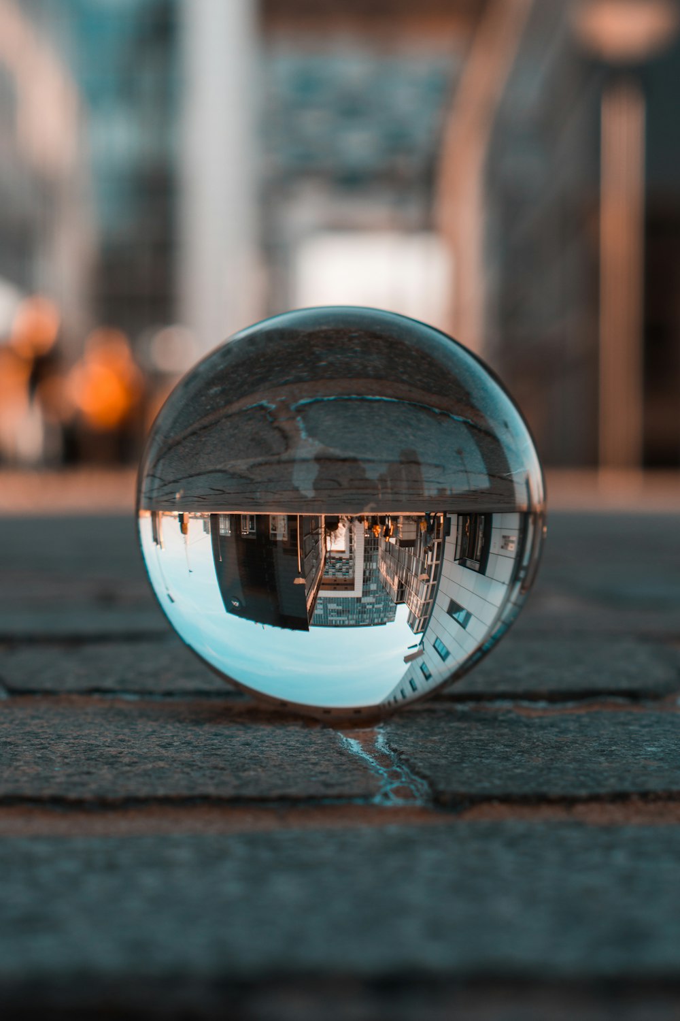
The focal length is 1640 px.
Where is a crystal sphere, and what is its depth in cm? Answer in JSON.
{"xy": [339, 510], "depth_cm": 31.1}
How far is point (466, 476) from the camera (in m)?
0.319
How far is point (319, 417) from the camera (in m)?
0.314
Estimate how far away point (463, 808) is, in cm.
27.8
